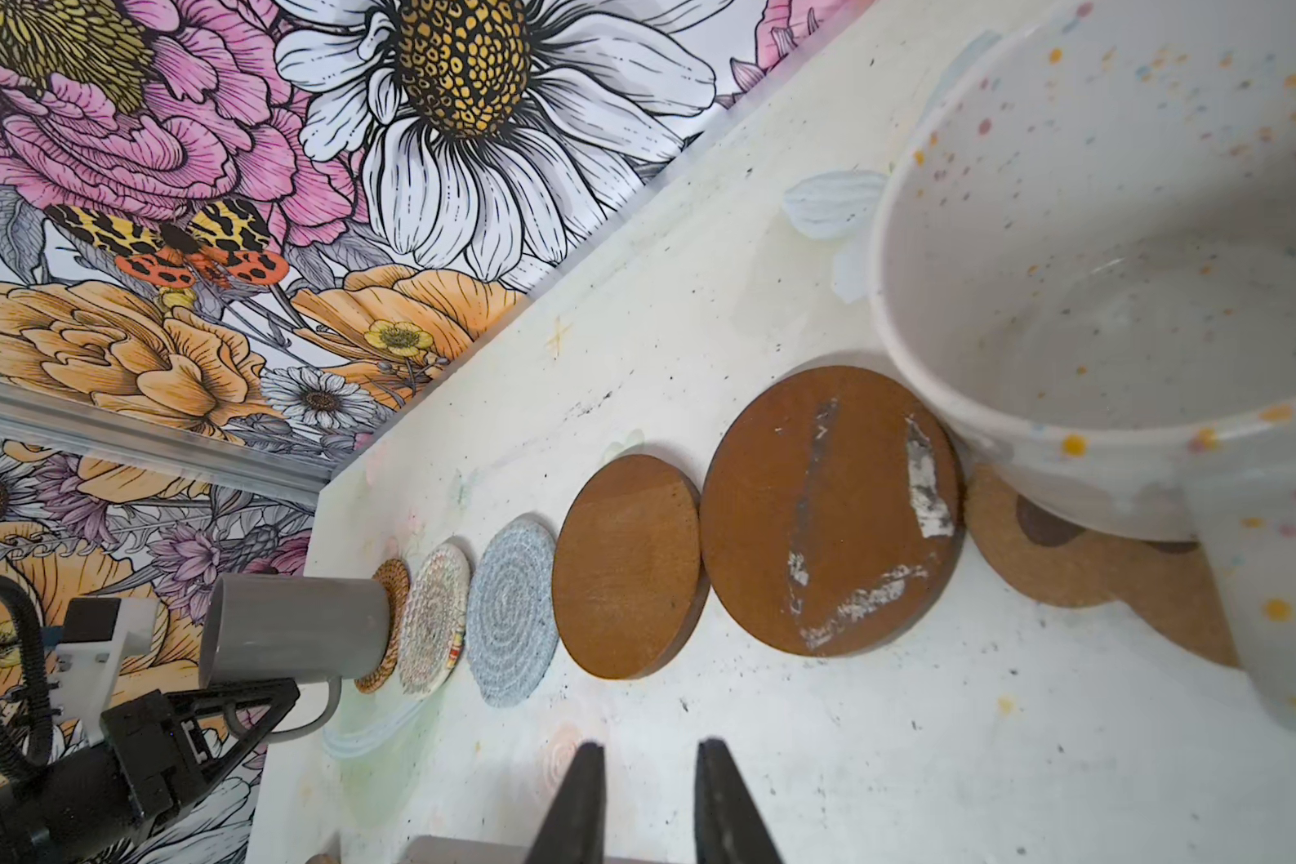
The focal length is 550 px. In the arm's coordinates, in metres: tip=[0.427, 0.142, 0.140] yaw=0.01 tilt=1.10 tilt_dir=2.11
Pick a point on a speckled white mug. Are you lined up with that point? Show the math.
Speckled white mug: pixel (1161, 233)
Spot straight below the gripper: (921, 741)
Gap right in the picture ≈ 0.096 m
Gap up in the picture ≈ 0.116 m
Picture right, in the arm's axes = (cos(yaw), sin(yaw)) = (cos(0.01), sin(0.01)) = (1.000, 0.010)
Picture up, in the arm's axes = (-sin(yaw), cos(yaw)) = (-0.010, 1.000)
Move = gap right × picture right + gap up × picture up = 0.096 × (1.000, 0.010) + 0.116 × (-0.010, 1.000) = (0.095, 0.117) m
New position = tip + move = (0.427, 0.142) + (0.095, 0.117) = (0.522, 0.259) m
Distance to move = √(0.095² + 0.117²) = 0.151 m
Lined up (within 0.02 m)? 0.151 ≥ 0.02, so no
